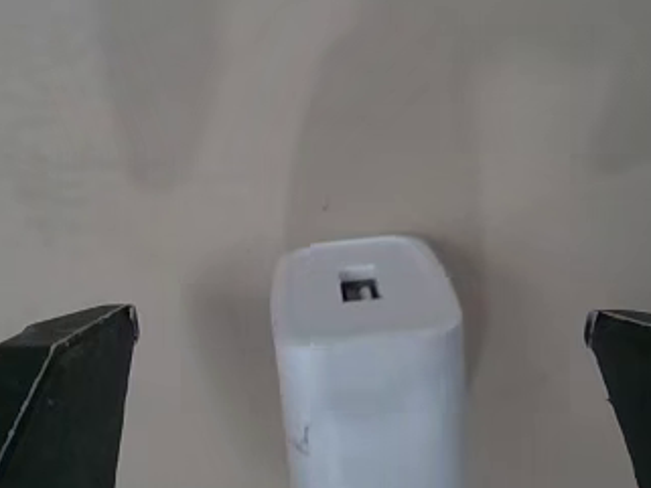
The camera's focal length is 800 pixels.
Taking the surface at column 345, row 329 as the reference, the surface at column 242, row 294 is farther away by 2.4 centimetres.
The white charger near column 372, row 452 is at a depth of 9.9 centimetres.
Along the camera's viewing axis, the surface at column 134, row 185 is 11.6 centimetres out.
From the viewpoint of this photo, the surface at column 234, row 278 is 12.2 centimetres away.
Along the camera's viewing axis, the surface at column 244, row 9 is 10.7 centimetres out.
